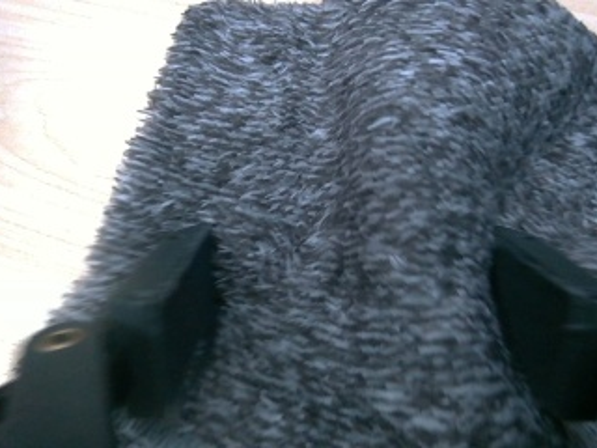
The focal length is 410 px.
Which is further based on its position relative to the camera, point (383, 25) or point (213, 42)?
point (213, 42)

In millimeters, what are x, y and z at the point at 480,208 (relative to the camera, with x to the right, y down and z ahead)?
(37, -3, 82)

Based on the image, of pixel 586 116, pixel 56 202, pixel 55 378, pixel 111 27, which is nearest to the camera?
pixel 55 378

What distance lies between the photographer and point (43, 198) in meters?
0.12

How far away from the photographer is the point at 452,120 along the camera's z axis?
0.08 metres

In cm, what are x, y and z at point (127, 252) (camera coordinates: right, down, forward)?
(-4.0, 0.7, 9.6)

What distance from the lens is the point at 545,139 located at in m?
0.10

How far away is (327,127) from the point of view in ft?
0.33

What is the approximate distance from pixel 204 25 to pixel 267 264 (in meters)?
0.08

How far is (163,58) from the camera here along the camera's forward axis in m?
0.14

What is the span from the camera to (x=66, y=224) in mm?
120

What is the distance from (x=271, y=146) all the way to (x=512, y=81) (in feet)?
0.19

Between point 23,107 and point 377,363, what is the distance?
13.7 centimetres

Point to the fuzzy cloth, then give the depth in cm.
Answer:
(381, 204), 7.8 cm

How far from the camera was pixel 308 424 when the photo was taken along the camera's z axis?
0.258 feet

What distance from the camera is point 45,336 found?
6.4 cm

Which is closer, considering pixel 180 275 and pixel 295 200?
pixel 180 275
